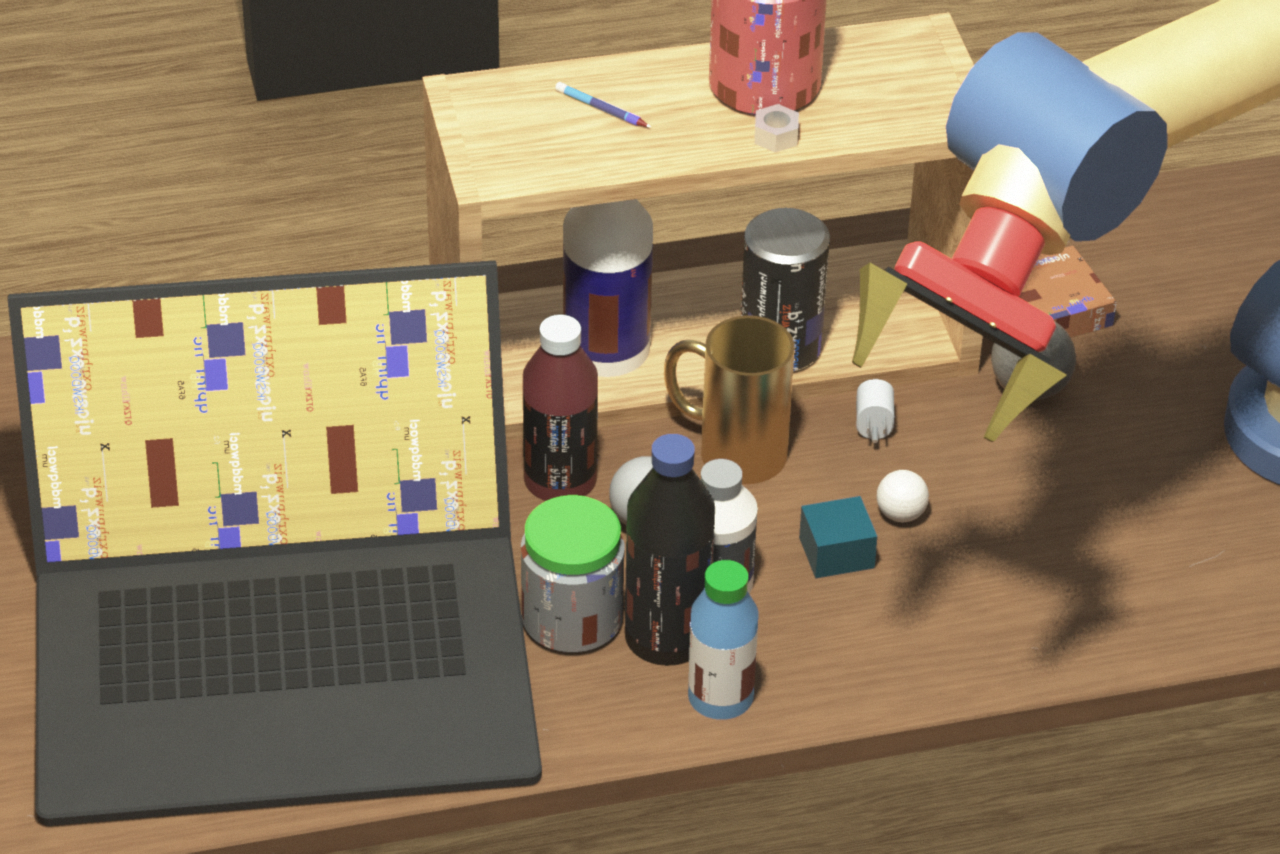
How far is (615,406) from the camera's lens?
2.647 metres

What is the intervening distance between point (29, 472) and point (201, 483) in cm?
12.6

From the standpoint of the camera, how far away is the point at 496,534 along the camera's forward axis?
8.355 ft

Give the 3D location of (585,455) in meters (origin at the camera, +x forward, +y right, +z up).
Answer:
(2.568, -0.041, -0.022)

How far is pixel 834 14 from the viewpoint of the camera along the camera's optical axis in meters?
4.457

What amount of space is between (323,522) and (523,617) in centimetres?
17.1

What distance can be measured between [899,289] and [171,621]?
0.621m

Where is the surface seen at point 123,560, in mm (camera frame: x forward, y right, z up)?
(2518, -385, -100)

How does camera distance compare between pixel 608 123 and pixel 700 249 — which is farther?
pixel 700 249

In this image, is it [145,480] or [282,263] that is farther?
[282,263]

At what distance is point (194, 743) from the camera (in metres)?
2.397

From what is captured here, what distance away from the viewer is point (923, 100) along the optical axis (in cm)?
256.2

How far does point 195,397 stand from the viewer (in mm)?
2480

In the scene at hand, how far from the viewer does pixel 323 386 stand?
248.9 cm

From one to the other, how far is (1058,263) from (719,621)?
0.554 m

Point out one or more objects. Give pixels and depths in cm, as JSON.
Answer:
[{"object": "mug", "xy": [741, 394], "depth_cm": 254.5}, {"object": "bottle", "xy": [723, 644], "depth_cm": 238.1}]

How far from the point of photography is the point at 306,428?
98.37 inches

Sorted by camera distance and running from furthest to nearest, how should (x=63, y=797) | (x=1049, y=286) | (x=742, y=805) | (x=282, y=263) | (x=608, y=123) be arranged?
(x=282, y=263), (x=742, y=805), (x=1049, y=286), (x=608, y=123), (x=63, y=797)
